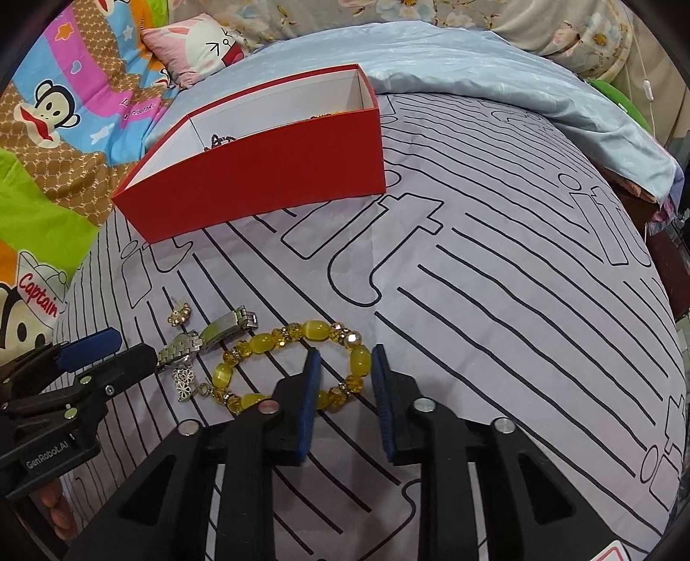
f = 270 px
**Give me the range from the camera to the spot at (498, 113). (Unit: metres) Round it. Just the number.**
0.24

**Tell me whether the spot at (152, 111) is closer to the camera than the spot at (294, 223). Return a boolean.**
False

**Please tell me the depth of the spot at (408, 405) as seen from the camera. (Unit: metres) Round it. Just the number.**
0.08

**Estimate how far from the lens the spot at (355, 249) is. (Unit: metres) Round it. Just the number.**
0.16

